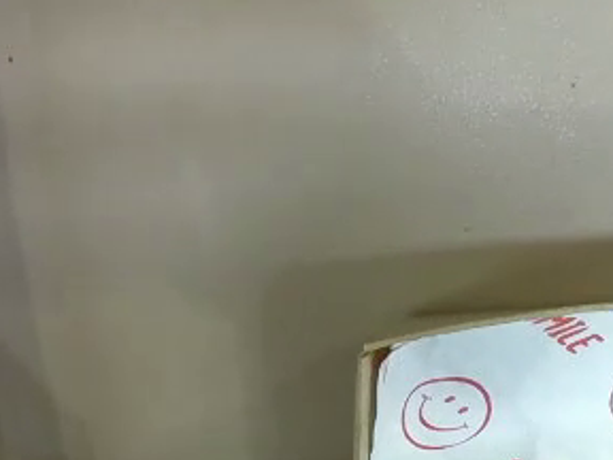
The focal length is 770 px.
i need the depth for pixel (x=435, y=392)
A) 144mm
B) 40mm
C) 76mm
A
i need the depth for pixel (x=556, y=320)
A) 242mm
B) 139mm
B
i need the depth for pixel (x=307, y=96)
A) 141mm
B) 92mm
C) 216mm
A
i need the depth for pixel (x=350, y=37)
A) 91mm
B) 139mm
B
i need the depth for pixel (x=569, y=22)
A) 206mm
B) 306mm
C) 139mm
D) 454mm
C
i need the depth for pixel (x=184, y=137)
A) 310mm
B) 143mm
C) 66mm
B
